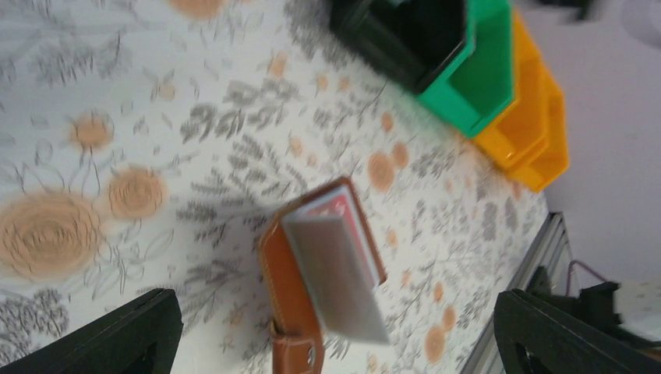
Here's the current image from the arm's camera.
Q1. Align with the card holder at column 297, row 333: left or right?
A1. Left

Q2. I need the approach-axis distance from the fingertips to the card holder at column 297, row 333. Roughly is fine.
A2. 6 centimeters

